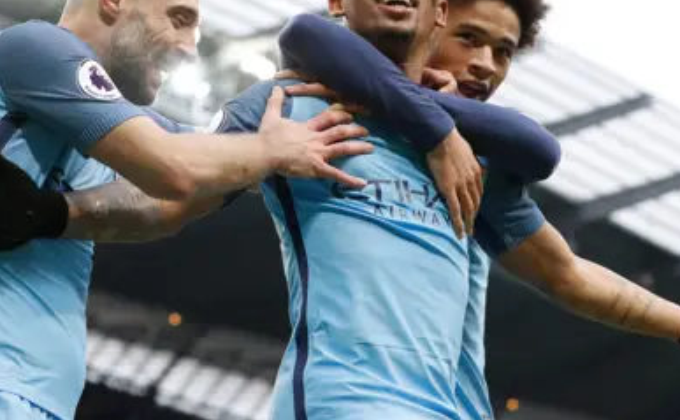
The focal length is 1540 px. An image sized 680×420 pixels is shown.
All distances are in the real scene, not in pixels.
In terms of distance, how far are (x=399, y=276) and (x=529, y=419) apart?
3969 centimetres

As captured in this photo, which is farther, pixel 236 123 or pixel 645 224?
pixel 645 224

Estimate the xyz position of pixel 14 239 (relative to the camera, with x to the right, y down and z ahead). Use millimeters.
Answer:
(-697, 64, 3312)

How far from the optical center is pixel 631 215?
106 ft

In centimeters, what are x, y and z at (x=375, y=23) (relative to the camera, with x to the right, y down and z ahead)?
(9, -46, 376)

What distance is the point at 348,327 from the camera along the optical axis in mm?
3376

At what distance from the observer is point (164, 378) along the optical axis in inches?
1409

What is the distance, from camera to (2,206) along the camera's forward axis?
130 inches

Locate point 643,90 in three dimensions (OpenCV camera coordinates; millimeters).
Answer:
(5427, -2133, 27476)

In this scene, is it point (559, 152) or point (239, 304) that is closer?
point (559, 152)

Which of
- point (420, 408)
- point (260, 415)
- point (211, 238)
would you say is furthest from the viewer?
point (260, 415)

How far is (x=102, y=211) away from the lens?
11.8ft

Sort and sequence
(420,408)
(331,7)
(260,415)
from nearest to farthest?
(420,408) → (331,7) → (260,415)

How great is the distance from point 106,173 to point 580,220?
92.4 ft

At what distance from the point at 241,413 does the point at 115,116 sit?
33.4 meters

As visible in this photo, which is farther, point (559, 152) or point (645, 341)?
point (645, 341)

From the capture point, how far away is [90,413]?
1210 inches

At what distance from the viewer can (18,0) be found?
2447cm

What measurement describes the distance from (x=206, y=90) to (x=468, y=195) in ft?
69.1

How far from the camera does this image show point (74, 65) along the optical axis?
345 centimetres

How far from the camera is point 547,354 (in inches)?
1553

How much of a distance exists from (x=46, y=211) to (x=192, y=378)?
3345 cm

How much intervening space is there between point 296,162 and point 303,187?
135mm
